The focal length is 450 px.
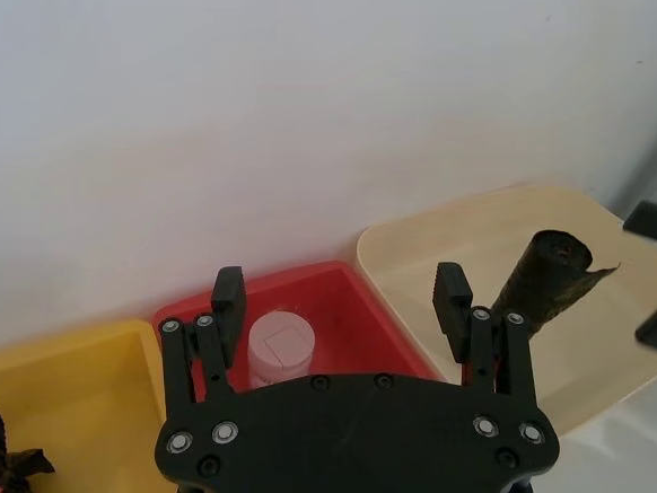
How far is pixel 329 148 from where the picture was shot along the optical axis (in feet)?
1.178

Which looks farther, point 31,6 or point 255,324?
point 255,324

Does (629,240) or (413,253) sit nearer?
(413,253)

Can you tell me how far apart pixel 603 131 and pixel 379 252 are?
41.9 cm

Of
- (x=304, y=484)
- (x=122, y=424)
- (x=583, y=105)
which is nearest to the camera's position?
(x=304, y=484)

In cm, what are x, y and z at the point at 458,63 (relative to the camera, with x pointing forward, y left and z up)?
(38.3, -11.3, 15.9)

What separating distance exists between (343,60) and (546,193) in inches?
16.52

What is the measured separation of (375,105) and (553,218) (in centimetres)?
39.9

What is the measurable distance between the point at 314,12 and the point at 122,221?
0.596 ft

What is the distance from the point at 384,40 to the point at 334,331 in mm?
276

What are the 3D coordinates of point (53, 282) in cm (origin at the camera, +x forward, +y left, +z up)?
(28.5, 17.8, -2.3)

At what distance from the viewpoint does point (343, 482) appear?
0.093 m

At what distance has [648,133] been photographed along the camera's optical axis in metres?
0.763

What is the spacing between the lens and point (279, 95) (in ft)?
0.985

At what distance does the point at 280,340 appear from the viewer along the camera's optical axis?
338 millimetres

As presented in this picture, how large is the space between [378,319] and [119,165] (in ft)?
0.795

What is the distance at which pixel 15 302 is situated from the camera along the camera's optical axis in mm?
278

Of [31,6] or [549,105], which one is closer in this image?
[31,6]

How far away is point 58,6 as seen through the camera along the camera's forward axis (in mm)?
200

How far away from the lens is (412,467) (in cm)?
9.5

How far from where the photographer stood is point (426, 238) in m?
0.531

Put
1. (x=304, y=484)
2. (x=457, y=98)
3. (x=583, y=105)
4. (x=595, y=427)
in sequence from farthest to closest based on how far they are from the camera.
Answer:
(x=583, y=105), (x=595, y=427), (x=457, y=98), (x=304, y=484)

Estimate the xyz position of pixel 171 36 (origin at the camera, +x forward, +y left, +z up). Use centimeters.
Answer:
(23.7, 8.5, 11.3)
